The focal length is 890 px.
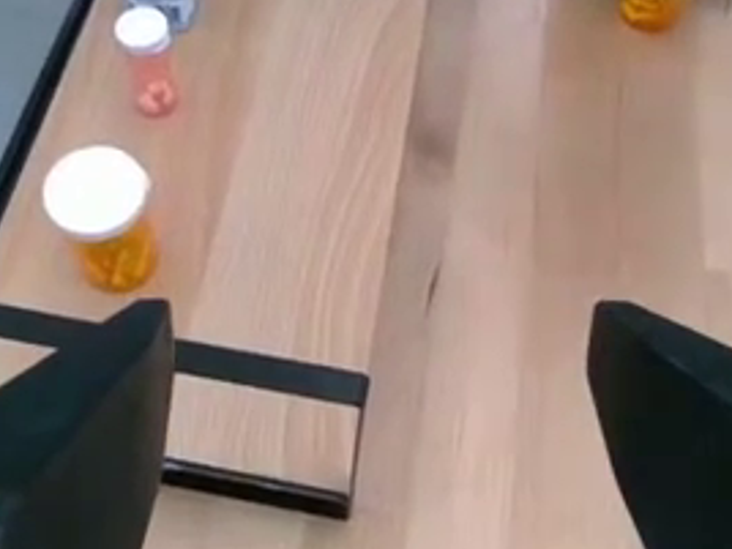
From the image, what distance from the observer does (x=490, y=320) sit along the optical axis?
48.2cm

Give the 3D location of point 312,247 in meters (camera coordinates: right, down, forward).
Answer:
(-0.028, -0.015, 0.443)

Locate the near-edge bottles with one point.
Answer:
[99,219]

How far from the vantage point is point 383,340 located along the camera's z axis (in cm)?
47.3

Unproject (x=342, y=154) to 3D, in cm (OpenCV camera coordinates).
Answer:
(-1.3, -6.5, 46.9)

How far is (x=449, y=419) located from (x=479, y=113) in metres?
0.195

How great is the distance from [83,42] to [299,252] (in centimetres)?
18.9

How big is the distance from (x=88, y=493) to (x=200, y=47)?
451 mm

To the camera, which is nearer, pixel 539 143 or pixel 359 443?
pixel 359 443

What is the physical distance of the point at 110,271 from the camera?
0.409m

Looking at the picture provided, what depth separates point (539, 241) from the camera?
1.660 feet

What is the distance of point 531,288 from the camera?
492 mm

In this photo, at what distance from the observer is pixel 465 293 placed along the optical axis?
488 millimetres

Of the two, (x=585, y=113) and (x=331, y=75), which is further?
(x=585, y=113)

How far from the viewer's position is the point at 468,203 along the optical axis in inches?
20.24

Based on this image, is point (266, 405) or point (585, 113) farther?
point (585, 113)

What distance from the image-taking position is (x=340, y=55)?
0.500m

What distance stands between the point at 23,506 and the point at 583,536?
1.332 feet
